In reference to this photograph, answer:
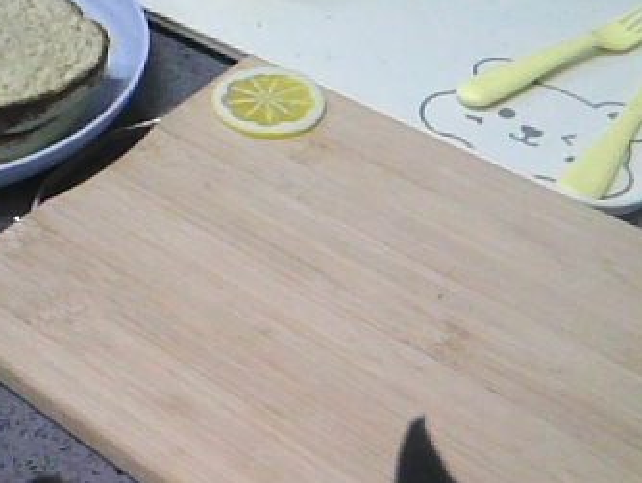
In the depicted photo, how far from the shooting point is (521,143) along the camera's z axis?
0.514 meters

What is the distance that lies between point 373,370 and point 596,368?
0.088m

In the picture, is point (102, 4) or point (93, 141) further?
point (102, 4)

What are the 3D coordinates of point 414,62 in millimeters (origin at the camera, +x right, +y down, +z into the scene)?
(53, -103, 560)

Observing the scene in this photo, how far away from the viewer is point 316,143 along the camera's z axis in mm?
474

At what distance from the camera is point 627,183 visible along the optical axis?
1.617 feet

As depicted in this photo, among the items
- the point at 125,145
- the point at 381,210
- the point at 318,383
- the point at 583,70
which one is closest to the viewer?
the point at 318,383

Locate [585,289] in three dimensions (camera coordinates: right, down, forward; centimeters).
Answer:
(11.2, 2.1, 41.9)

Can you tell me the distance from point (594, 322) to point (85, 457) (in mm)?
214

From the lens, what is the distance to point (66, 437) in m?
0.350

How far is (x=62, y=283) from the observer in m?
0.387

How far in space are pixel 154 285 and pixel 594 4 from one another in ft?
1.231

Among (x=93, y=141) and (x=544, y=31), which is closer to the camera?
(x=93, y=141)

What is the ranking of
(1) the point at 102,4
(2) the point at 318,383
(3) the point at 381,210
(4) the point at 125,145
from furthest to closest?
(1) the point at 102,4 > (4) the point at 125,145 > (3) the point at 381,210 > (2) the point at 318,383

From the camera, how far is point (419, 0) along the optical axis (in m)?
0.611

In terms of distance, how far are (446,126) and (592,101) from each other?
89 mm

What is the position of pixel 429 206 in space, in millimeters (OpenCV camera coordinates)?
(50, -16, 448)

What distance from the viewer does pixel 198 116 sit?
47.9 centimetres

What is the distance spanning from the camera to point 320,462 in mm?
339

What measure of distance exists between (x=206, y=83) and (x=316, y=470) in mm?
265

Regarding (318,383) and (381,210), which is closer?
(318,383)

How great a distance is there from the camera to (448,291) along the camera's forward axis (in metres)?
0.409
